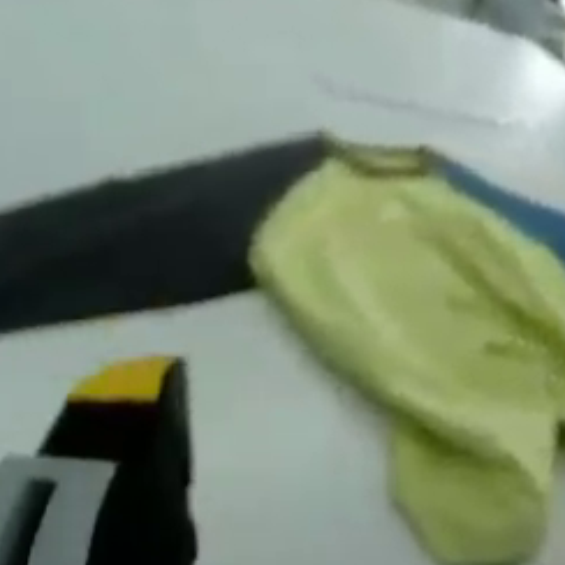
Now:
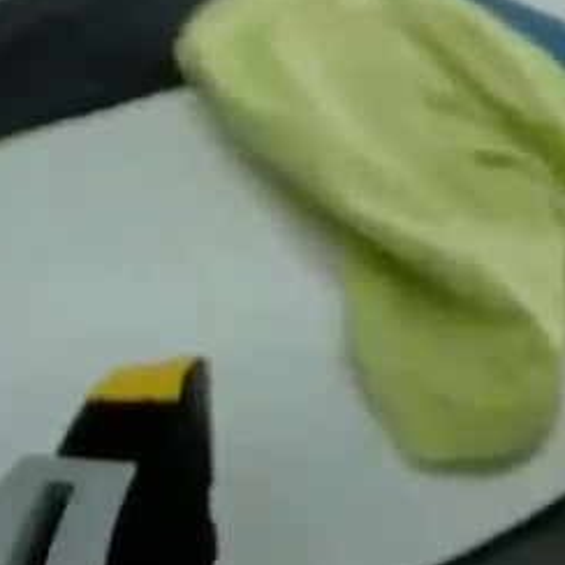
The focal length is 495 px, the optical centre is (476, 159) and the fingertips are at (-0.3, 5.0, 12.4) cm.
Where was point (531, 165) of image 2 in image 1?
[530, 351]
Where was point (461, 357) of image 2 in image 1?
[473, 495]
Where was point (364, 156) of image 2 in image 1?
[401, 355]
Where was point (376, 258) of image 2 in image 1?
[411, 429]
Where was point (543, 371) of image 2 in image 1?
[530, 503]
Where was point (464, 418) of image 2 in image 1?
[476, 535]
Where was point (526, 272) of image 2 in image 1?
[522, 434]
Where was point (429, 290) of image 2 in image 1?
[450, 450]
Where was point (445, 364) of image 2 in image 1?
[461, 500]
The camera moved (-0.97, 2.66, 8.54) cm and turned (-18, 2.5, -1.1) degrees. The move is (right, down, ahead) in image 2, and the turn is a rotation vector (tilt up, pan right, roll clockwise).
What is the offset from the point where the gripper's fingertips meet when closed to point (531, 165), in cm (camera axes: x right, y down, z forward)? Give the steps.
Same point in image 1: (530, 351)
Lens distortion: too large to triangulate
Depth by eye: about 29.7 cm
Right of the camera = (x - centre x) * depth / focal length = (531 - 476) * 29.7 / 495 = 3.3 cm
Down from the camera = (y - centre y) * depth / focal length = (165 - 159) * 29.7 / 495 = 0.4 cm
Offset = (right, down, depth) - fingertips = (3.3, 0.4, 29.7) - (-0.3, 5.0, 12.4) = (3.6, -4.6, 17.3) cm
If I closed now, would that point be between the fingertips? no
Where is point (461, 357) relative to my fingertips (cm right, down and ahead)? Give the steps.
Same point in image 1: (473, 495)
Lens distortion: too large to triangulate
Depth by eye: about 18.5 cm
Right of the camera: about -0.6 cm
Down from the camera: about 7.9 cm
Offset = (right, down, depth) - fingertips = (-0.6, 7.9, 18.5) - (-0.3, 5.0, 12.4) = (-0.3, 2.9, 6.1) cm
If I closed now, would that point be between the fingertips? no
